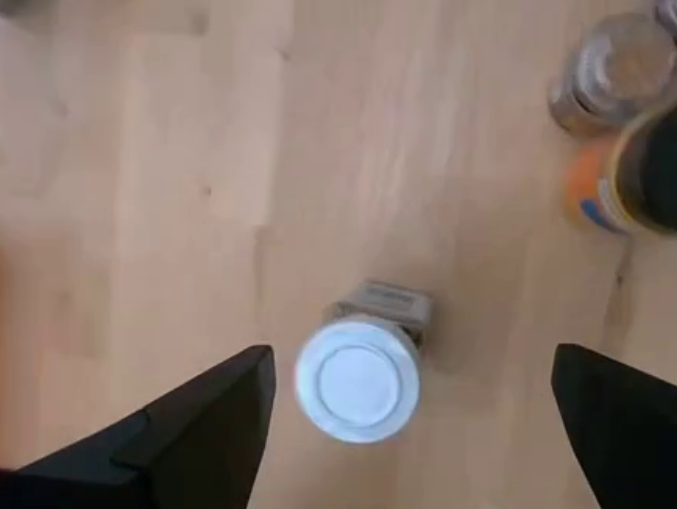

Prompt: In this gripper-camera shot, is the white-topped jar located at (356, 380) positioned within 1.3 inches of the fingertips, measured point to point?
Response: no

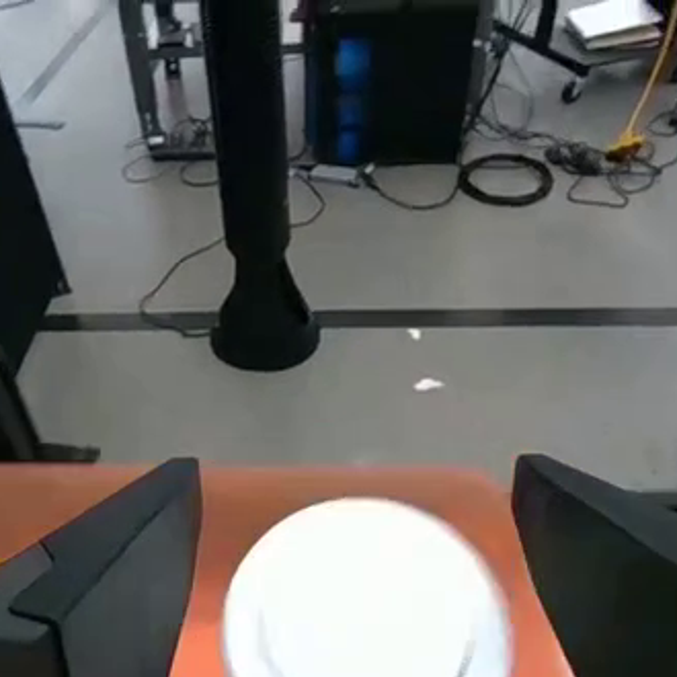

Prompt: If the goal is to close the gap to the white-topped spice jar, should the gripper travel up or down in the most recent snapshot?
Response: down

